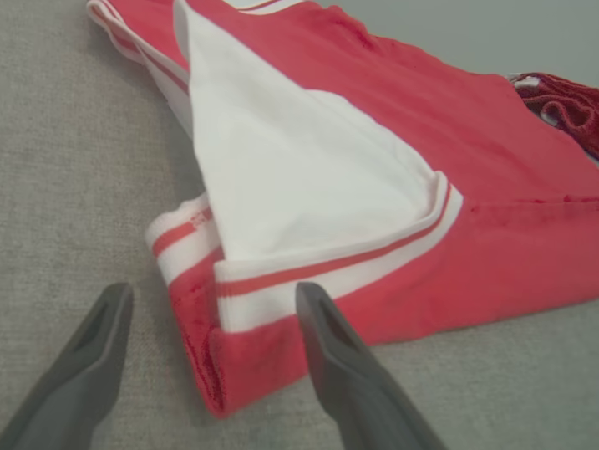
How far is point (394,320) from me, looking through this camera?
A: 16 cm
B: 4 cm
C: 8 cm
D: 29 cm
A
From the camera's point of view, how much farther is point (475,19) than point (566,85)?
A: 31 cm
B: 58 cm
A
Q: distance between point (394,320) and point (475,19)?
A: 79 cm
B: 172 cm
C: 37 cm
A
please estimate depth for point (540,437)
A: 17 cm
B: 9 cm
A
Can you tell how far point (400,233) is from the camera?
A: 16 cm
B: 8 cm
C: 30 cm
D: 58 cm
A
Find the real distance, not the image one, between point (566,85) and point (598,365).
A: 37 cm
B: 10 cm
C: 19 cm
A
